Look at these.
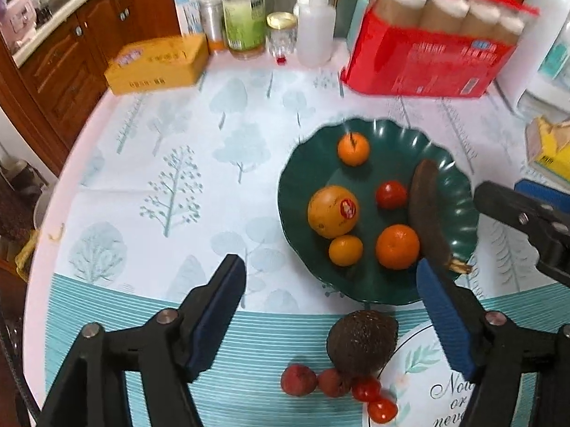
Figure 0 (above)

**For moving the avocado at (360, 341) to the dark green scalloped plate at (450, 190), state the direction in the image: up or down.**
up

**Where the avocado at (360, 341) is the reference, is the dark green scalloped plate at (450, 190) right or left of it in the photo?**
right

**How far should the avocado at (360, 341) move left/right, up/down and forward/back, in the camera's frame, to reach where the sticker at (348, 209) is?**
0.7 cm left, 10.3 cm up, 6.6 cm forward

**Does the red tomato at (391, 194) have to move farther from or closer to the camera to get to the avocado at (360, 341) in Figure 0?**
closer

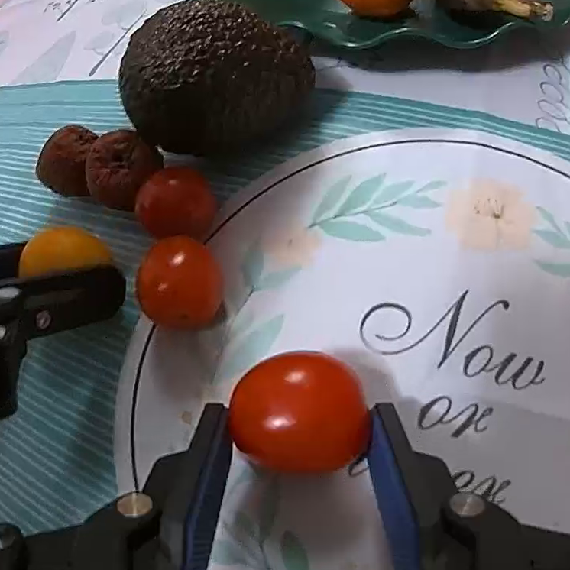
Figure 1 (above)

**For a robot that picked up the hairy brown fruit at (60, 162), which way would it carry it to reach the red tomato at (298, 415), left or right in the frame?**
right

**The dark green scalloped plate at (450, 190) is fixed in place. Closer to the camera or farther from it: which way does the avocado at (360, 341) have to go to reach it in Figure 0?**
farther

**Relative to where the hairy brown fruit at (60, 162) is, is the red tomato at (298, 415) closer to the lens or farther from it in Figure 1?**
closer

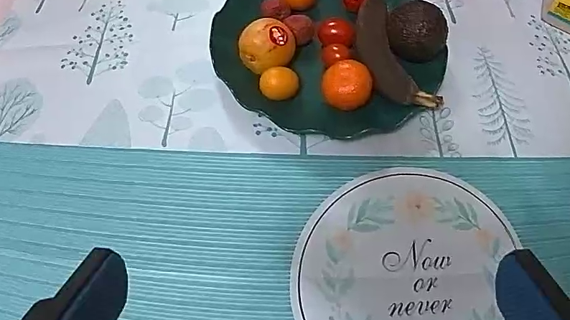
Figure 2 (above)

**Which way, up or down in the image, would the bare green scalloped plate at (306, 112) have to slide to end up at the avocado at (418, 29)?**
up

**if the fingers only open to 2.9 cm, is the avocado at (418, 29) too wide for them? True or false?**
true

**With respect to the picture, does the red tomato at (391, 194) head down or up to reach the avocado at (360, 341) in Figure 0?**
down

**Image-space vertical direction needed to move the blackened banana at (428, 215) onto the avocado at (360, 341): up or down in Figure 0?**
down

